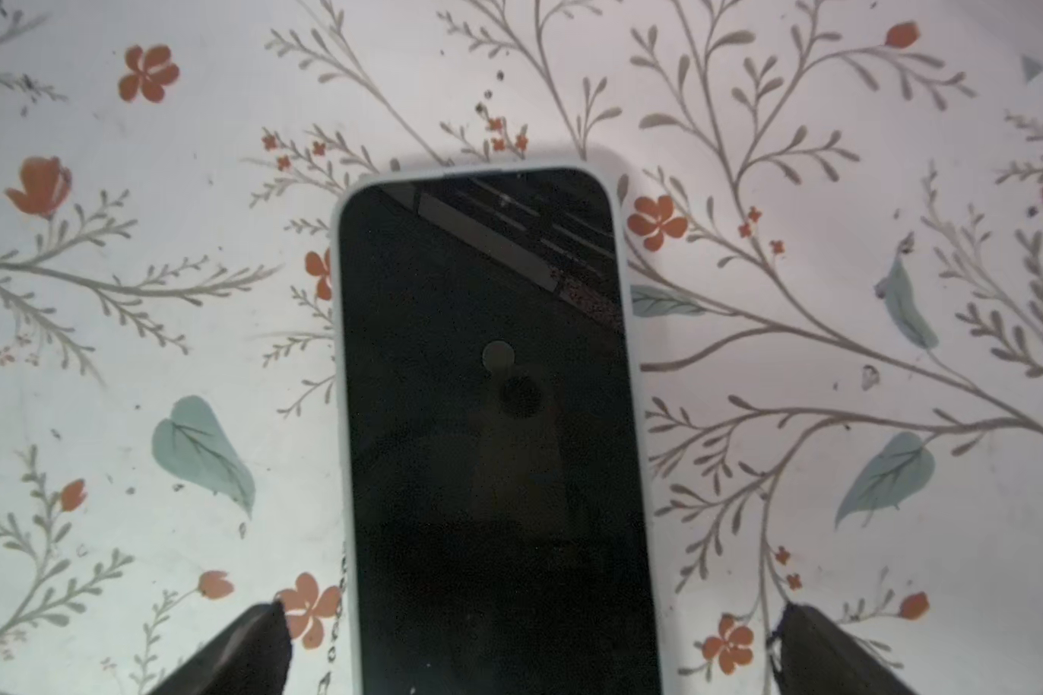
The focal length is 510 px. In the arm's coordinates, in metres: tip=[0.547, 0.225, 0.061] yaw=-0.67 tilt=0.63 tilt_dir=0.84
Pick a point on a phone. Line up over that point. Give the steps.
Phone: at (502, 606)
Where the gripper would land: (525, 583)
Offset right in the picture ≈ -0.006 m
Offset up in the picture ≈ -0.005 m
Picture right, in the arm's axes = (cos(yaw), sin(yaw)) = (cos(-0.67), sin(-0.67)) = (0.784, -0.621)
Picture up, in the arm's axes = (-sin(yaw), cos(yaw)) = (0.621, 0.784)
Move = offset right × picture right + offset up × picture up = -0.006 × (0.784, -0.621) + (-0.005) × (0.621, 0.784) = (-0.008, 0.000) m
Target = tip + move = (0.547, 0.225) + (-0.008, 0.000) = (0.539, 0.225) m
Length of the move = √((-0.008)² + 0.000²) = 0.008 m
Lined up before the move (within 0.02 m)? 0.008 < 0.02, so yes
